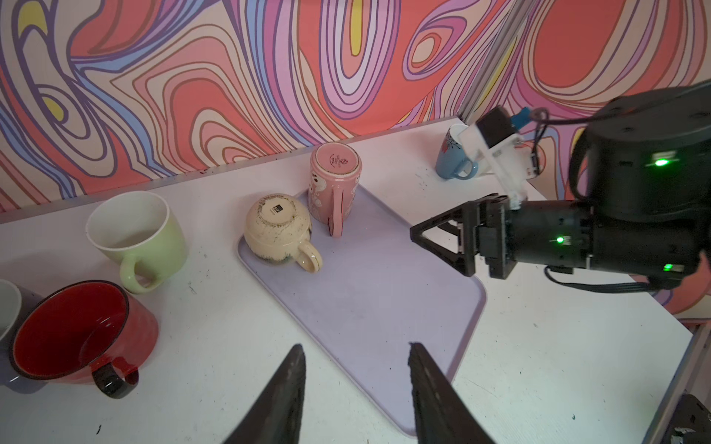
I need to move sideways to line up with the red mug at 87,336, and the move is 0.33m left.
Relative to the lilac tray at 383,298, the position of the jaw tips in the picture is lower.
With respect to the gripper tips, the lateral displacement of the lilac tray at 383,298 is 0.05m right.
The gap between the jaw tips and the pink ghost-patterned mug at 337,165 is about 0.34m.
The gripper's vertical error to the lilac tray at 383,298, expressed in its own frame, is 0.21m down.
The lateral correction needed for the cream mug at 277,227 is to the left.
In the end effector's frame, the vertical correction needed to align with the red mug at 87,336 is 0.17m down.
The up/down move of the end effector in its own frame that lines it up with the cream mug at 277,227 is 0.08m down.
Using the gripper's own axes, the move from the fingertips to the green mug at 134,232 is 0.31m left, 0.08m down and 0.24m forward.
